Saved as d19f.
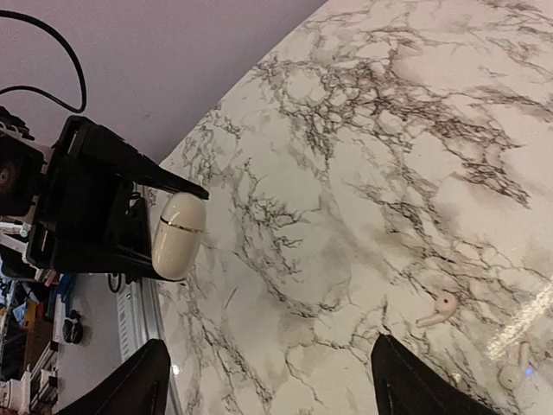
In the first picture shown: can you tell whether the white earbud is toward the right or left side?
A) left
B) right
B) right
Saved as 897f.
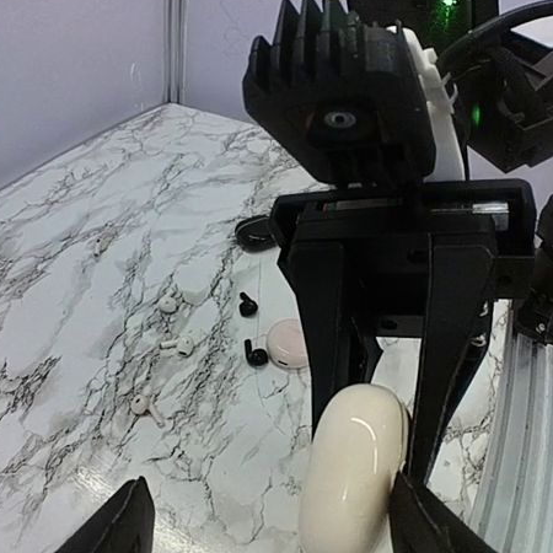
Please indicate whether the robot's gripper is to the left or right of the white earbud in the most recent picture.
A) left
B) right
B) right
